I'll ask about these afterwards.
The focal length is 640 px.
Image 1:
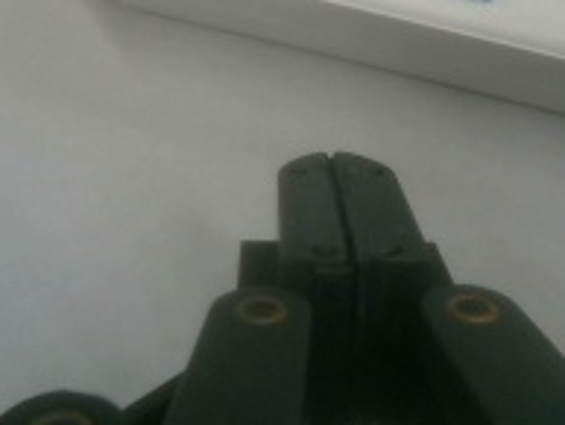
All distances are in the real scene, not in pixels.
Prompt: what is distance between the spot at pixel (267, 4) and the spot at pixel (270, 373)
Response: 10.9 centimeters

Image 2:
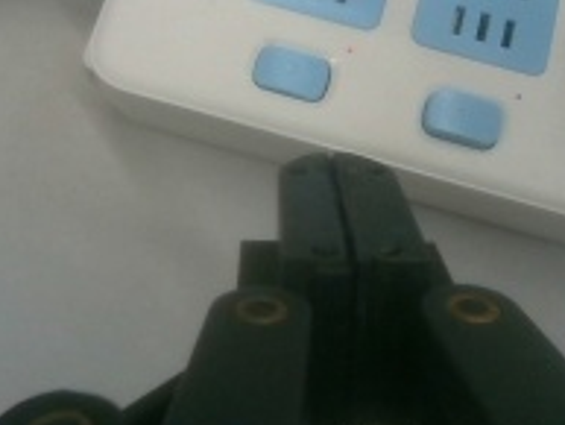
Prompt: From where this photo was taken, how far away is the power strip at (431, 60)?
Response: 15.3 centimeters

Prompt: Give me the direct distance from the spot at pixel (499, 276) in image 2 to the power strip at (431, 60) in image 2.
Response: 6.3 centimeters

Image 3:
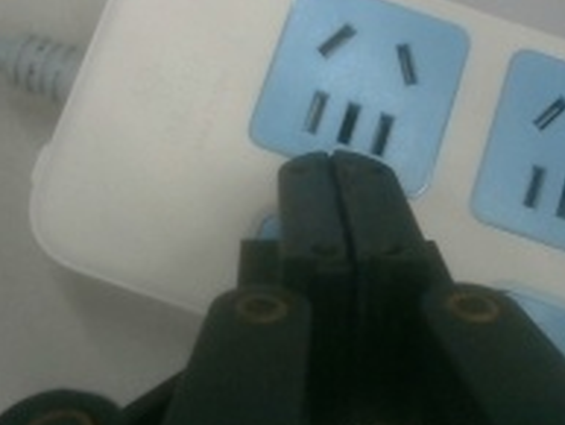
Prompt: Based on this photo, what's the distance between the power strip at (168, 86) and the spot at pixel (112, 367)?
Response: 6.4 centimeters

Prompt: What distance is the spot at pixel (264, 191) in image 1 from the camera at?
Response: 16.3 centimeters

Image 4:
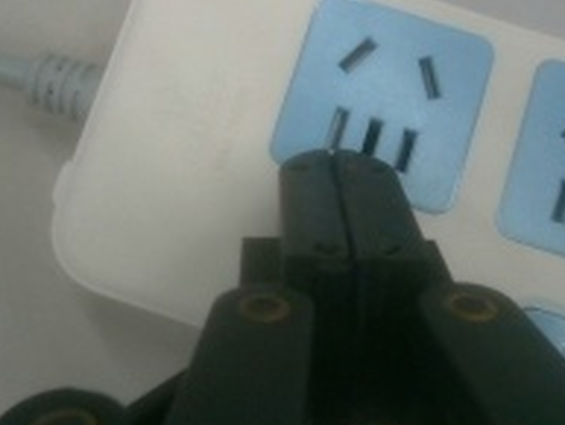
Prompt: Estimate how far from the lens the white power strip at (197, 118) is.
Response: 11.4 centimeters

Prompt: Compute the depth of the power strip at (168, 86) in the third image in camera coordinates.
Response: 11.5 centimeters

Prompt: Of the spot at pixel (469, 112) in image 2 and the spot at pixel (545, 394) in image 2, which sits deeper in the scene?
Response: the spot at pixel (469, 112) in image 2

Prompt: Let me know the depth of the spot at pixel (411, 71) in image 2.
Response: 15.2 centimeters

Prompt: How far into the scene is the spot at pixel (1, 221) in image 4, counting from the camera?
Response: 14.1 centimeters

